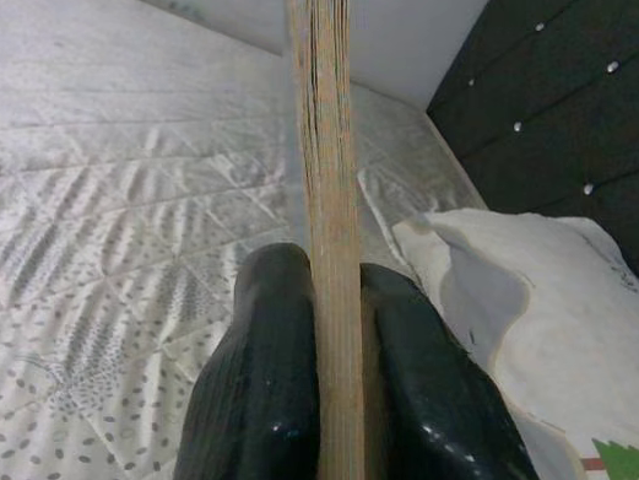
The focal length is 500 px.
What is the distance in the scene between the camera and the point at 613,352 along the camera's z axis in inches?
20.14

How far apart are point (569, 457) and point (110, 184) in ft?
1.880

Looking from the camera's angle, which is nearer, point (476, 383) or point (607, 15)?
point (476, 383)

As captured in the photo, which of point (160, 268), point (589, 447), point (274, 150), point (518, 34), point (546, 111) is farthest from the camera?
point (518, 34)

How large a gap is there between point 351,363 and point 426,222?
71.9cm

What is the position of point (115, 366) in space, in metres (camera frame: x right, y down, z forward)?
(-0.178, 0.111, 0.428)

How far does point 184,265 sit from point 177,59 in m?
0.614

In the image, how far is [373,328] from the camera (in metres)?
0.071

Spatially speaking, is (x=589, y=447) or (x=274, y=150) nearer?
(x=589, y=447)

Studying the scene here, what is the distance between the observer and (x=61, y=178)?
588mm

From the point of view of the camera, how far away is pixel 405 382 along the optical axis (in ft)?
0.201

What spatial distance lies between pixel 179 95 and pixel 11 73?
26.7cm

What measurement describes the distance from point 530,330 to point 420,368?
0.532 metres

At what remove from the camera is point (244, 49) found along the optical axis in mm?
1231

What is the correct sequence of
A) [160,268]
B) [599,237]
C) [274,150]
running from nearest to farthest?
[160,268]
[599,237]
[274,150]

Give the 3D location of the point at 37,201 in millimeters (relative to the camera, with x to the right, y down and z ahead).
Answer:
(-313, -42, 541)

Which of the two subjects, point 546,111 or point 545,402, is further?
point 546,111

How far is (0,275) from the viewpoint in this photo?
0.448 metres

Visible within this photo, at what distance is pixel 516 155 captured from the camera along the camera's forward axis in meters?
1.035

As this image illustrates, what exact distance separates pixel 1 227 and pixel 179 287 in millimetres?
188

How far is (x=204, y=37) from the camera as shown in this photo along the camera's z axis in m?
1.178

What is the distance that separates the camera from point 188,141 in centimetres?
77.9

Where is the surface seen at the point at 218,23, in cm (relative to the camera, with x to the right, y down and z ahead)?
(-25.6, -54.9, 126.7)
